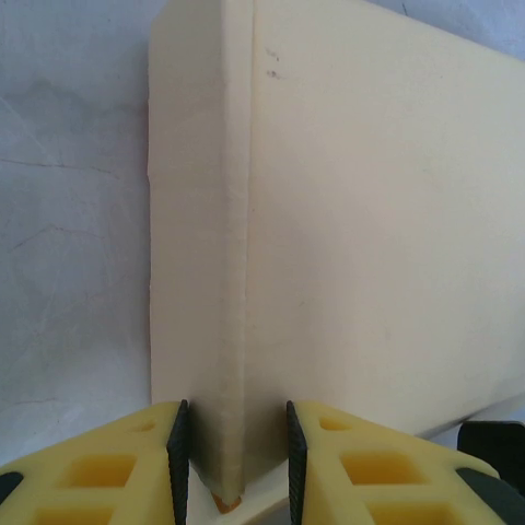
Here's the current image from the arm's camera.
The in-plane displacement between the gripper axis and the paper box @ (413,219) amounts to 4.3 cm to the right and 3.7 cm up.
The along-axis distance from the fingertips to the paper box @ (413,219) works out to 2.9 cm.
